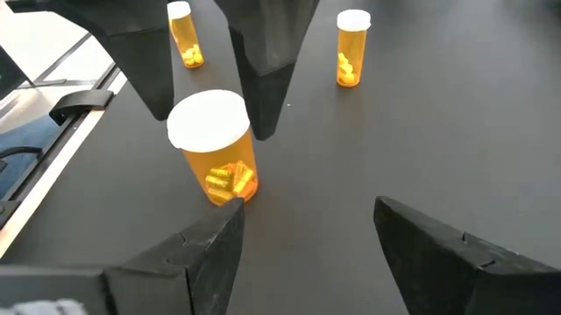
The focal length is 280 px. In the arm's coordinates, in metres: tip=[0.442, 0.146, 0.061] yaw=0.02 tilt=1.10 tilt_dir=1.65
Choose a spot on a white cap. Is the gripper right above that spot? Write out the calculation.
White cap: at (207, 119)
Spot straight below the gripper: (313, 273)
Error right in the image ≈ -0.053 m
Error up in the image ≈ 0.061 m
Image right, in the arm's axes = (cos(yaw), sin(yaw)) = (cos(0.02), sin(0.02)) = (1.000, 0.020)
Image up, in the arm's axes = (-sin(yaw), cos(yaw)) = (-0.020, 1.000)
Move = error right * image right + error up * image up = -0.053 * (1.000, 0.020) + 0.061 * (-0.020, 1.000) = (-0.054, 0.060) m
Goal = tip + move = (0.442, 0.146) + (-0.054, 0.060) = (0.388, 0.206) m
Length of the move = sqrt((-0.054)^2 + 0.060^2) = 0.081 m
Lined up (within 0.02 m)? 0.081 >= 0.02, so no
